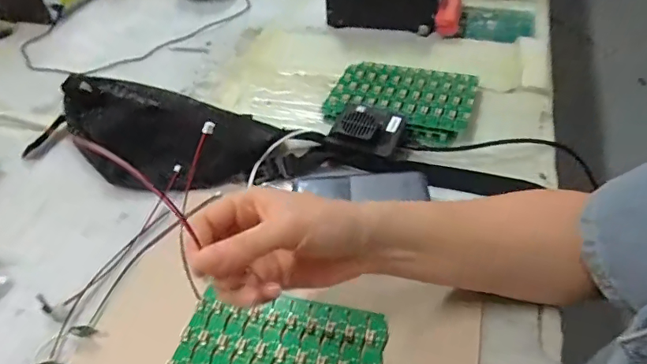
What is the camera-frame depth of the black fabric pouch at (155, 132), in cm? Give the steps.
Opposite edges: (60, 85), (284, 134)
True size across the line of sight ≈ 28.1 cm
Size in pixels = √((284 − 60)² + (134 − 85)²) = 229 px
Focal length ≈ 470 px
Depth = focal length × true size ÷ size in pixels = 470 × 28.1 ÷ 229 = 57.7 cm
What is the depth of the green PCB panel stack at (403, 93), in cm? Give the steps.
Opposite edges: (329, 93), (472, 112)
True size across the line of sight ≈ 18.9 cm
Size in pixels = √((472 − 329)² + (112 − 93)²) = 144 px
Depth = focal length × true size ÷ size in pixels = 470 × 18.9 ÷ 144 = 61.7 cm
